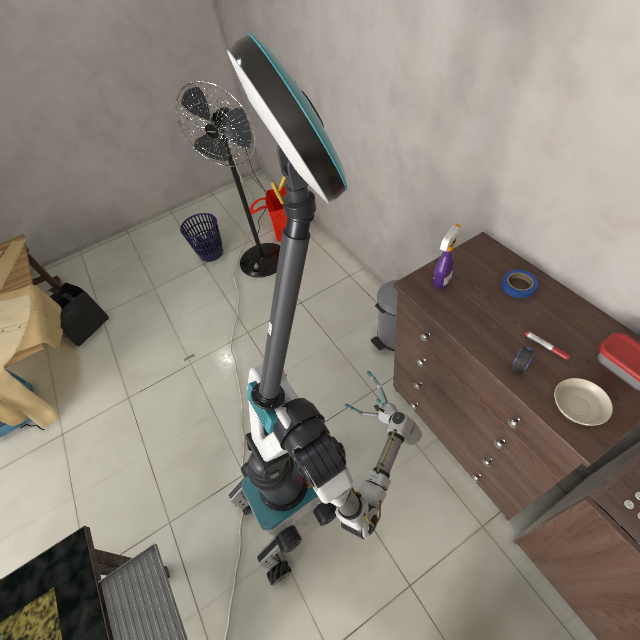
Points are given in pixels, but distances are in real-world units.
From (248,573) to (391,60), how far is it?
221.4cm

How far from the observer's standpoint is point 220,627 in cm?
160.1

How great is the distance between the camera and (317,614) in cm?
158.7

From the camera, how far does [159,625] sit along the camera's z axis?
109.2cm

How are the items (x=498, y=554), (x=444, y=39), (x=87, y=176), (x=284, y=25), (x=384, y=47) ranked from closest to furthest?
(x=444, y=39), (x=384, y=47), (x=498, y=554), (x=284, y=25), (x=87, y=176)

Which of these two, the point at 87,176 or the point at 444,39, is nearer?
the point at 444,39

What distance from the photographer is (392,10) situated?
1.403 metres

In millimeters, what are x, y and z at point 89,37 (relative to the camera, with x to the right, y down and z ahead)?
(-1449, -1776, 2451)

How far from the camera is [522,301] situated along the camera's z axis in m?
1.326

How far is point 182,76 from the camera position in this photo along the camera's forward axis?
2.852 metres

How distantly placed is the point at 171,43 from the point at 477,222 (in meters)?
2.516

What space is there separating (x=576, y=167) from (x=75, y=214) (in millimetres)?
3323

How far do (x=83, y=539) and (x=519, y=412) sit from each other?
142.1cm

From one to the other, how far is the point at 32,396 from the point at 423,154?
2.355 meters

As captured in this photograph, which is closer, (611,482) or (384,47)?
(611,482)

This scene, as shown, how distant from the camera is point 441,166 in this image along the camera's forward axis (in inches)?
62.24

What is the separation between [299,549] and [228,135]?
6.819ft

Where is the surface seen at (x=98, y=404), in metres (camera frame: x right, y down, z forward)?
(-1.322, 0.504, 2.326)

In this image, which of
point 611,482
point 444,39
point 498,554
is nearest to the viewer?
point 611,482

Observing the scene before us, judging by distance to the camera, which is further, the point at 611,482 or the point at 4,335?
the point at 4,335

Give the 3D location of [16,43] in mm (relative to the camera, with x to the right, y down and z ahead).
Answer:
(-1790, -1631, 2299)

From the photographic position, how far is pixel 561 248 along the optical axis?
4.220 feet

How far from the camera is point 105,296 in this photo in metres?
2.888
